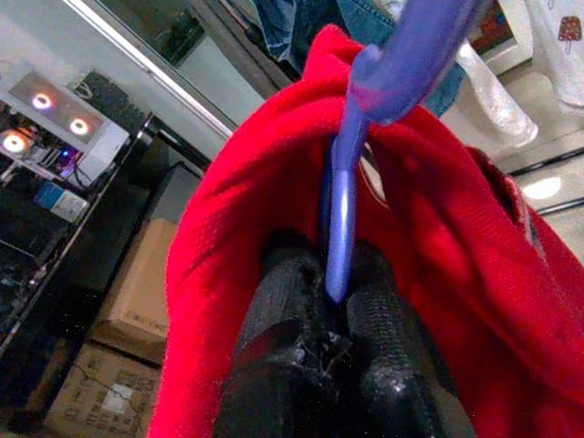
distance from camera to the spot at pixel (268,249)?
9.0 centimetres.
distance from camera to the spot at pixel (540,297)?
8.0 centimetres.
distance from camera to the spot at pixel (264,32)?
69.1 centimetres.
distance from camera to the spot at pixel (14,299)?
106.0 centimetres.
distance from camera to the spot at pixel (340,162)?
7.1 centimetres.
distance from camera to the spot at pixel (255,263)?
9.6 centimetres.
